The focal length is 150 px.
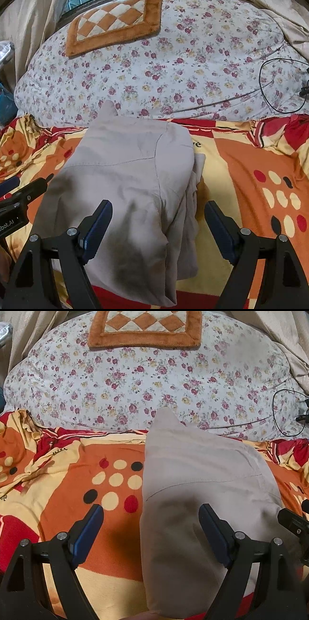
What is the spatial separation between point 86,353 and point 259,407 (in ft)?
2.165

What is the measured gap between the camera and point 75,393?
0.404 m

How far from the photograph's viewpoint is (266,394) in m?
0.409

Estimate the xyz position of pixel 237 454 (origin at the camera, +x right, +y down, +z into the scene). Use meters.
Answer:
(0.143, -0.019, 0.221)

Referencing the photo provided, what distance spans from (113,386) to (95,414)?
106mm

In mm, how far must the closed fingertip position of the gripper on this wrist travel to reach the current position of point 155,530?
28

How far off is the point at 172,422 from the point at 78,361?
1.414 ft

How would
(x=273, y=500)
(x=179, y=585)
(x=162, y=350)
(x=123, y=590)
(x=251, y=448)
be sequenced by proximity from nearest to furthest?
(x=179, y=585) → (x=123, y=590) → (x=273, y=500) → (x=251, y=448) → (x=162, y=350)

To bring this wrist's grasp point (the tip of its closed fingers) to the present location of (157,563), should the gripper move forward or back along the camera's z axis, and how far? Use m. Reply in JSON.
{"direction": "back", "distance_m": 0.021}

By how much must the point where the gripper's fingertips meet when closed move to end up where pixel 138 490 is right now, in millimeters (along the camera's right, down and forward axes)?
(-24, 7, 120)

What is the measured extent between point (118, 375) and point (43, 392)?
0.312m

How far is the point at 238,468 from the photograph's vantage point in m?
0.195

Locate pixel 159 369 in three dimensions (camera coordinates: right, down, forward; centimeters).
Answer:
(1.9, -31.1, 40.1)

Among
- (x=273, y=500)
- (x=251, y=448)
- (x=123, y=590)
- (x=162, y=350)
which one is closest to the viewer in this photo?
(x=123, y=590)

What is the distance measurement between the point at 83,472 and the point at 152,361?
39.7 centimetres

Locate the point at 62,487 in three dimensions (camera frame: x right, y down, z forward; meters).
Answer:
(-0.179, 0.042, 0.244)

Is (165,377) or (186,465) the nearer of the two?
(186,465)

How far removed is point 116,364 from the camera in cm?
38.5

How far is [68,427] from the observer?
0.429 m

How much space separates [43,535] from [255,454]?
387 mm

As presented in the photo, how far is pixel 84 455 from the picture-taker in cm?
32.1

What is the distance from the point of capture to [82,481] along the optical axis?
0.848ft

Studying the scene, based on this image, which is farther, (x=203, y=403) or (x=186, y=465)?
(x=203, y=403)

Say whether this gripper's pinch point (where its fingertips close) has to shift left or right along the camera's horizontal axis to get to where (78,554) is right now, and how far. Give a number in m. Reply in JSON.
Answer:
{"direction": "left", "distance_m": 0.039}

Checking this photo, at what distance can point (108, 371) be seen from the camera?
1.288 ft

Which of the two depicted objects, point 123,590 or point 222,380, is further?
point 222,380

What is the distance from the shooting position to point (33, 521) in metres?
0.174
